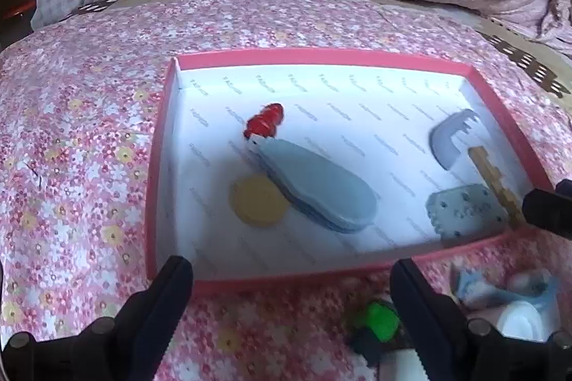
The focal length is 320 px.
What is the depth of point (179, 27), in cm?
35.1
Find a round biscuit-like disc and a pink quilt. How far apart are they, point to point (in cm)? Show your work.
Round biscuit-like disc: at (257, 200), depth: about 18.1 cm
Pink quilt: at (47, 144), depth: about 19.5 cm
Offset in the image plane: about 17.5 cm
Depth offset = 19.5 - 18.1 = 1.4 cm
Straight-line distance = sqrt(offset in the image plane^2 + depth offset^2) = sqrt(17.5^2 + 1.4^2) = 17.6 cm
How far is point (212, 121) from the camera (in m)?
0.228
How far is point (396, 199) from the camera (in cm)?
20.6
